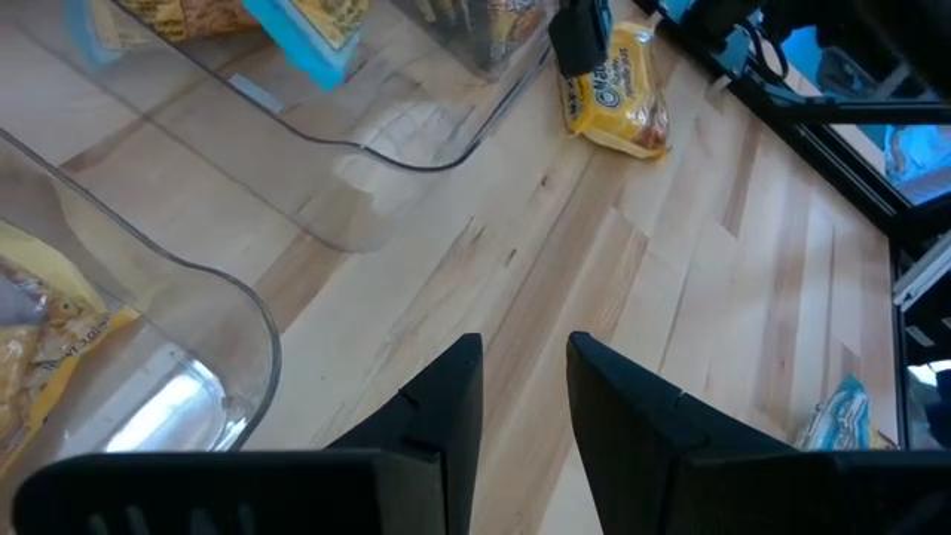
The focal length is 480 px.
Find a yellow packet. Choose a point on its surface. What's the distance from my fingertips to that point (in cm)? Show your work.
Where the fingertips would meet: at (524, 357), depth: about 11.0 cm
Yellow packet: at (612, 98), depth: about 39.4 cm
Forward = object depth - fingertip depth = 39.4 - 11.0 = 28.4 cm
Right of the fingertips: about 9.9 cm
Down from the fingertips: about -16.2 cm
Straight-line distance = sqrt(forward^2 + right^2 + down^2) = sqrt(28.4^2 + 9.9^2 + (-16.2)^2) = 34.2 cm
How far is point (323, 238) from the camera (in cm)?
27.5
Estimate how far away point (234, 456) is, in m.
0.035
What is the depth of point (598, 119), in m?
0.393
